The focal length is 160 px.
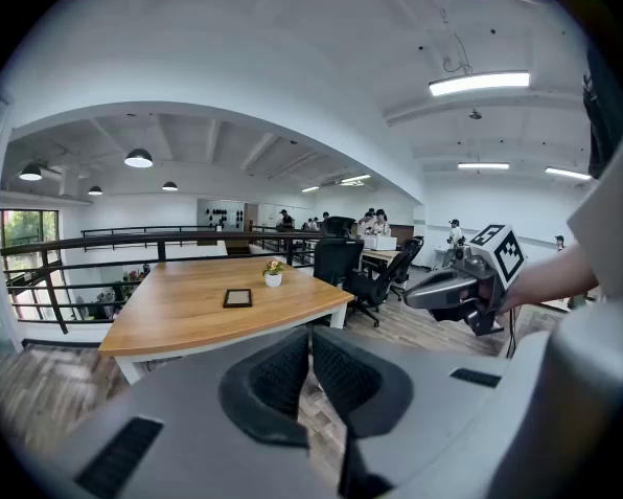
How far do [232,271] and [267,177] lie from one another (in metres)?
5.797

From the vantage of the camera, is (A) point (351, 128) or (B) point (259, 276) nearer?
(B) point (259, 276)

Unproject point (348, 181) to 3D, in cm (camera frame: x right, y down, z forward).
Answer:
(136.6, -249.5, 545.5)

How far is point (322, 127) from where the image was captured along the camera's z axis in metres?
1.755

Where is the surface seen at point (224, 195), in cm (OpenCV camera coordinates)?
(-322.3, -203.3, 521.5)

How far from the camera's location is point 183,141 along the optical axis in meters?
3.218

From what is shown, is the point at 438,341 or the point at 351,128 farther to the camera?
the point at 351,128

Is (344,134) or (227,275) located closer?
(227,275)

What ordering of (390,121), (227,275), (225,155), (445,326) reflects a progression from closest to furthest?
1. (227,275)
2. (445,326)
3. (390,121)
4. (225,155)

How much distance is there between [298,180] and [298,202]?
0.929 metres

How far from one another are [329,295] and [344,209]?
18.404 feet

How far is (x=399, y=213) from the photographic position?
5042mm

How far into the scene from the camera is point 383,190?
5.346 metres

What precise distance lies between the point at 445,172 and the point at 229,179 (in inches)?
291.06

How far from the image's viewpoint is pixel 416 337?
4.681 feet

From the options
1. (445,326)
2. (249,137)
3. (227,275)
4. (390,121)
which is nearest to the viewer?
(227,275)

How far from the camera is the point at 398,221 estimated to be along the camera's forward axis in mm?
5095

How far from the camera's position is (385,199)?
5.336 meters

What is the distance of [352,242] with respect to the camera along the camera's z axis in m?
1.157

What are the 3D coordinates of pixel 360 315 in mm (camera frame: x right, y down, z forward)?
(623, 839, 1877)

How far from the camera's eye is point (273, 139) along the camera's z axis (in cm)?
356.6

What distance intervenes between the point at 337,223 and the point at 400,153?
351.4 centimetres

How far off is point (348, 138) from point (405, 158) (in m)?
2.284
